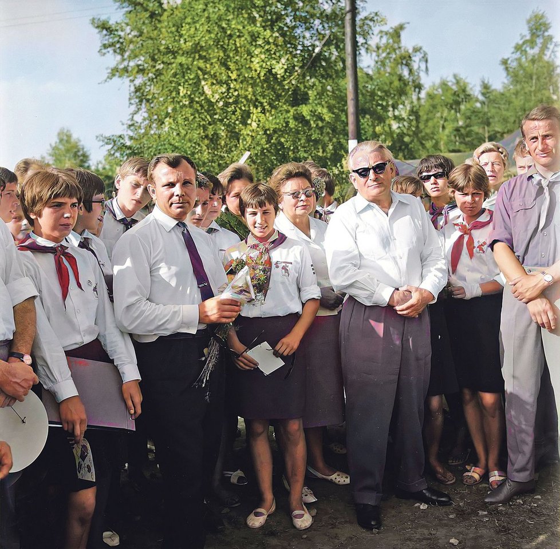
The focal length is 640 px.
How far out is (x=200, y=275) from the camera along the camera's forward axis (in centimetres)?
368

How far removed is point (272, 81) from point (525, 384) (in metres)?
13.5

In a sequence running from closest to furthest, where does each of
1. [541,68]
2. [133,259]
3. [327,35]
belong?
[133,259] < [327,35] < [541,68]

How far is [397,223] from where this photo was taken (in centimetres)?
444

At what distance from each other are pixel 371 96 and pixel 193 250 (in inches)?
614

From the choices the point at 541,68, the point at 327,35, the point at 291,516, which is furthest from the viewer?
the point at 541,68

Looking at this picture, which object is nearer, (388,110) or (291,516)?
(291,516)

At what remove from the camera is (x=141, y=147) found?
18.2 metres

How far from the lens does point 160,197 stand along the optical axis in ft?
12.2

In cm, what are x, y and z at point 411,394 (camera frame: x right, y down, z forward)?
(90, 82, 441)

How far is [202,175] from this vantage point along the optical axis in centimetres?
455

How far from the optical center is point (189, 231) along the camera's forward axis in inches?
150

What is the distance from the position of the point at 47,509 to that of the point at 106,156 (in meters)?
17.5

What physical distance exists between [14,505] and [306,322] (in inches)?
80.2

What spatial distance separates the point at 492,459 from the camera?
478cm

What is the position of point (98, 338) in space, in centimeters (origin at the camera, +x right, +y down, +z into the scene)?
(-99, 35, 349)

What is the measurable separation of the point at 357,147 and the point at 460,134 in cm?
3500

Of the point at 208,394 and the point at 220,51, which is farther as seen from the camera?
the point at 220,51

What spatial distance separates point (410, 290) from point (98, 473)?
2.24 m

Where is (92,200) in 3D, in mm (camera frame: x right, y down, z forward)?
(-1212, -479, 4156)

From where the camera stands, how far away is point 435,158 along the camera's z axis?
5.70 metres

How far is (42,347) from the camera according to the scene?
308cm
